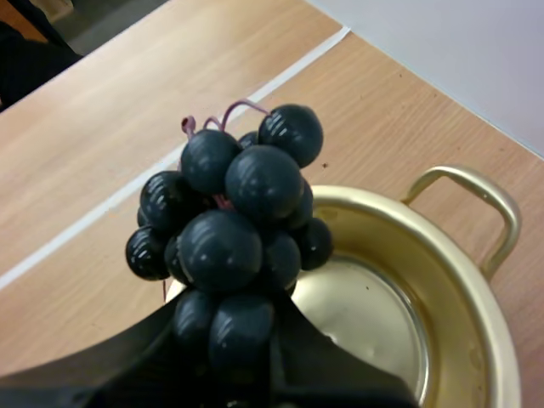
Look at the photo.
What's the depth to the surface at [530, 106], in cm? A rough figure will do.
roughly 24 cm

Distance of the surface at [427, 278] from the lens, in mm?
roughly 172 mm

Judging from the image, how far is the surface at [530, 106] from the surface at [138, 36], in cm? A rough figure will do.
roughly 41 cm

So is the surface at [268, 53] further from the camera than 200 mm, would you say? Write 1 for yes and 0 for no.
1

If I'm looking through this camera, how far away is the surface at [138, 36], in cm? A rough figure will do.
roughly 40 cm

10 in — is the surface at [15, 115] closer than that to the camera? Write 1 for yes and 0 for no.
0

